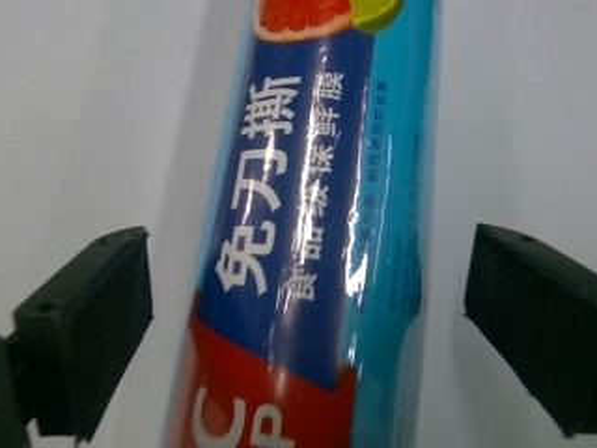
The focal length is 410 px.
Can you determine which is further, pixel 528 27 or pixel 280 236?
pixel 528 27

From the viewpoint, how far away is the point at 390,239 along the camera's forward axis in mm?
85

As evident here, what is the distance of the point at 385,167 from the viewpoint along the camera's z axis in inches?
3.44

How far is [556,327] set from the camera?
75 mm

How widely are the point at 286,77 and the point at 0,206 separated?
0.123m

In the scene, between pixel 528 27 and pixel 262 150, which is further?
pixel 528 27

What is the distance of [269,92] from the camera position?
8.4 cm

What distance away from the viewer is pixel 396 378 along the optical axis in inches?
3.25

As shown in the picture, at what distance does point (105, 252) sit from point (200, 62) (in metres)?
0.104

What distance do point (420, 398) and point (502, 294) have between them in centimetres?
5.6

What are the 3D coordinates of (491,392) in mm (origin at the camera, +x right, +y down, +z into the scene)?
(59, 52, 129)

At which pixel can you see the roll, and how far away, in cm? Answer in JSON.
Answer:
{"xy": [310, 232], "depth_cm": 8.3}

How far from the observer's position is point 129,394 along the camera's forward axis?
0.128 metres

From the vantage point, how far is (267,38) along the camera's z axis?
0.082 metres

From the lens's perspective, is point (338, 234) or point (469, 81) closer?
point (338, 234)

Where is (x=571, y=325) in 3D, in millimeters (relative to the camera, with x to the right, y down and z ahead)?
(46, 17, 72)

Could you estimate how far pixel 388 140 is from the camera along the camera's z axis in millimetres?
89

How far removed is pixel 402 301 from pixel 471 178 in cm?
7.7
